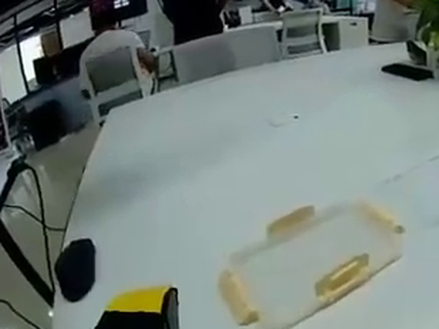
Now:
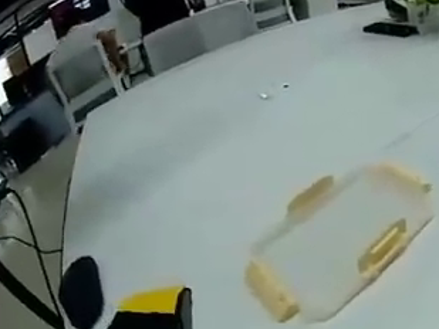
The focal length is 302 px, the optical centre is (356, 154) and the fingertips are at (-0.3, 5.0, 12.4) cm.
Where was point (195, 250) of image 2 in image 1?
[183, 252]
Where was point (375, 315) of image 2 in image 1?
out of view
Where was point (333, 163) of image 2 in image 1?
[324, 193]
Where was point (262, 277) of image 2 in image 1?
[233, 284]
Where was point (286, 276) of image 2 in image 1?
[254, 287]
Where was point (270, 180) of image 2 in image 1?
[262, 202]
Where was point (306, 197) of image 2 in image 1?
[285, 222]
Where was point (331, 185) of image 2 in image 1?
[312, 215]
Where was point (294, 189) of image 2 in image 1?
[278, 214]
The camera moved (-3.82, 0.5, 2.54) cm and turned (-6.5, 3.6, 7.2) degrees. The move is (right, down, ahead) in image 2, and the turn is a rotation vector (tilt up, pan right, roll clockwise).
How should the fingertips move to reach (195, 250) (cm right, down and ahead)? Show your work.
Same point in image 1: (183, 252)
Lens distortion: too large to triangulate
Depth by eye ≈ 27.7 cm
Right of the camera ≈ -17.2 cm
Down from the camera ≈ 10.2 cm
From the fingertips = (right, down, depth) - fingertips = (-17.2, 10.2, 27.7) - (-0.3, 5.0, 12.4) = (-16.9, 5.2, 15.3) cm
Would the fingertips close on that exact spot? no
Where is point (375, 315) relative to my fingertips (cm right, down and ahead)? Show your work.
Same point in image 1: out of view, so can't triangulate
Depth by eye ≈ 21.5 cm
Right of the camera ≈ 1.5 cm
Down from the camera ≈ 12.8 cm
From the fingertips = (right, down, depth) - fingertips = (1.5, 12.8, 21.5) - (-0.3, 5.0, 12.4) = (1.8, 7.8, 9.1) cm
Would the fingertips close on that exact spot? no
